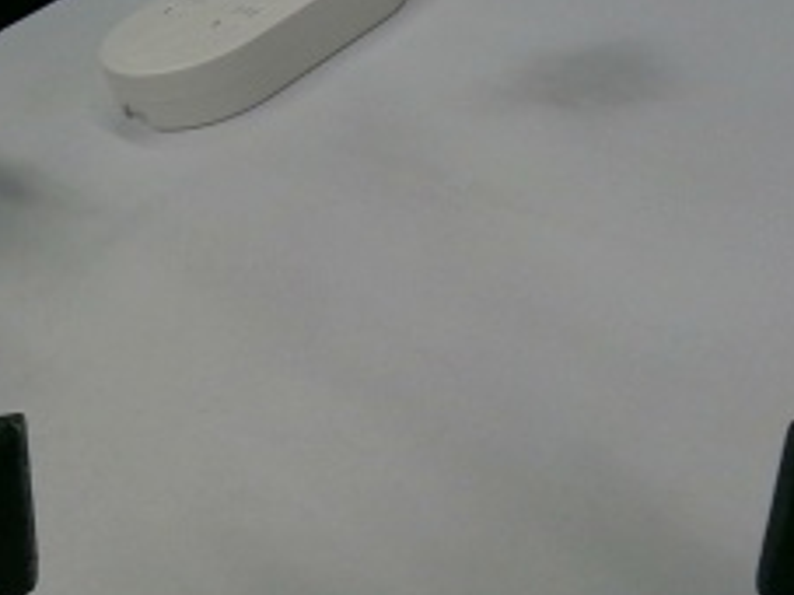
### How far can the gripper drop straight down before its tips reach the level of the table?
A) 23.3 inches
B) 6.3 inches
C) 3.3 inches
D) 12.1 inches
C) 3.3 inches

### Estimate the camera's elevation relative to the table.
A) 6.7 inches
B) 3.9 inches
A) 6.7 inches

